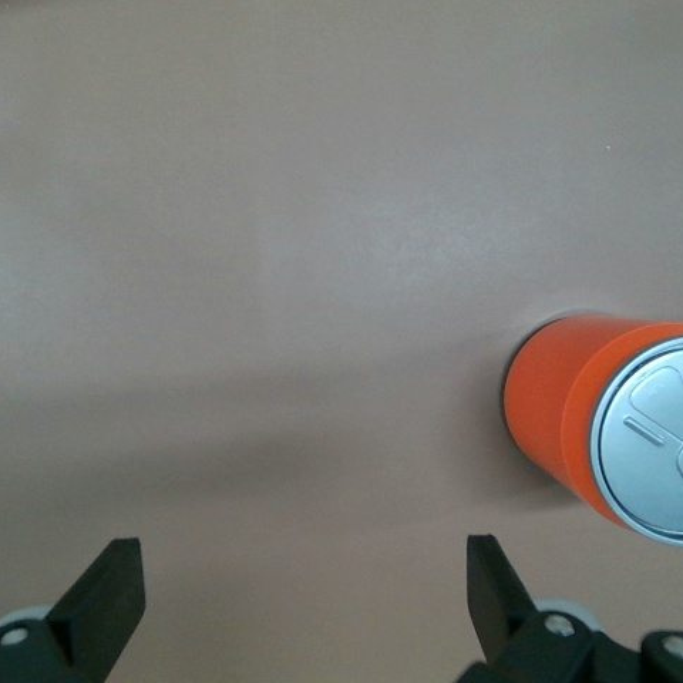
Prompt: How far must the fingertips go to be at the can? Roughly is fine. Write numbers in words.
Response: Thirty-six centimetres.

